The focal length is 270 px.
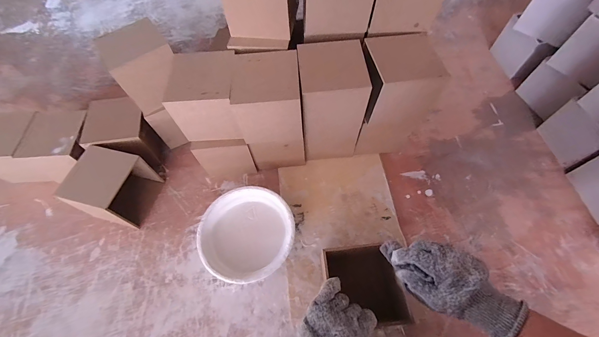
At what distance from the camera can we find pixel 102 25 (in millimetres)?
879

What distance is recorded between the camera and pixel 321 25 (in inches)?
18.34

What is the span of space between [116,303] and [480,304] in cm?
57.3

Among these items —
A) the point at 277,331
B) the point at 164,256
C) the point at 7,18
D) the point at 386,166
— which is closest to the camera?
the point at 277,331

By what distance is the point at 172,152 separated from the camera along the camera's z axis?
2.117ft

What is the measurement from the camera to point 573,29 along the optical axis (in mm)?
554

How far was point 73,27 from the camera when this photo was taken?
0.879m

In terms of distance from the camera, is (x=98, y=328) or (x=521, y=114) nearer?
(x=98, y=328)

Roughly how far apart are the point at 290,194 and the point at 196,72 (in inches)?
11.50

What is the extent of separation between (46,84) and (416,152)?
1022 millimetres

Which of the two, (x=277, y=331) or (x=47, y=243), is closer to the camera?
(x=277, y=331)

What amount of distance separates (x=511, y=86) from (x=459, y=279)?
2.020 feet

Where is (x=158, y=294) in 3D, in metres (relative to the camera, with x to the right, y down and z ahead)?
(-0.258, 0.230, 0.492)

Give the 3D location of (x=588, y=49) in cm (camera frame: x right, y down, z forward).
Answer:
(55.6, -22.8, 51.9)

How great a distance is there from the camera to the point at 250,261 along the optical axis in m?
0.496

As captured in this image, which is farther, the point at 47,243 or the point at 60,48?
the point at 60,48

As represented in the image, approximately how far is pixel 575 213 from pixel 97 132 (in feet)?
3.195

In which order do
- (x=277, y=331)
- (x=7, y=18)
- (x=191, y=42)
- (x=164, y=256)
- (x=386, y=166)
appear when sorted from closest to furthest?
1. (x=277, y=331)
2. (x=164, y=256)
3. (x=386, y=166)
4. (x=191, y=42)
5. (x=7, y=18)

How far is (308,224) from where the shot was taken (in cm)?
54.3

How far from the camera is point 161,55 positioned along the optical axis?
1.580 ft

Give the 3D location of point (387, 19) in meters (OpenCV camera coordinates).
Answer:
(0.165, -0.280, 0.506)

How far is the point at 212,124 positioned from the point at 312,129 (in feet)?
0.585

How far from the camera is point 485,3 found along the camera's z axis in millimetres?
875
